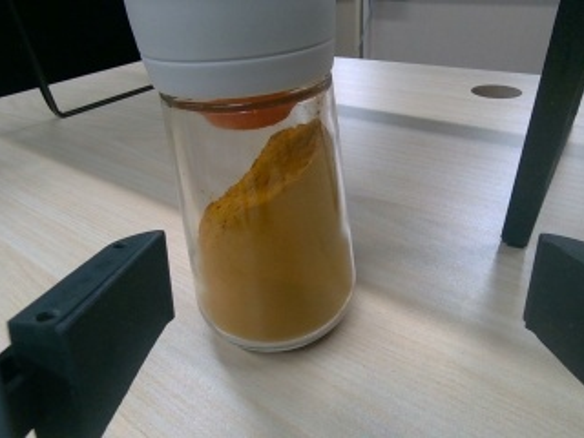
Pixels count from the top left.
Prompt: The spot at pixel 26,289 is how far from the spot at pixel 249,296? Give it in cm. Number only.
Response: 13.0

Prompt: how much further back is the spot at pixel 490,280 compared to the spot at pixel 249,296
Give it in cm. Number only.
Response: 3.3

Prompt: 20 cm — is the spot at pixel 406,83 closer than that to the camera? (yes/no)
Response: No.

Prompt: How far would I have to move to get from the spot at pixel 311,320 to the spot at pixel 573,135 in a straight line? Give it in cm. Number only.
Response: 27.0

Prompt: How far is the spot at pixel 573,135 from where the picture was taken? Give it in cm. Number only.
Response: 29.1

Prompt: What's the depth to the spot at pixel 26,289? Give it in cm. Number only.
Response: 20.2

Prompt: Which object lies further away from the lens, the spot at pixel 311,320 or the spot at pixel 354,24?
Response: spot at pixel 354,24

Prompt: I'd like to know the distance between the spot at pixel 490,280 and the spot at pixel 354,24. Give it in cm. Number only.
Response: 175.6

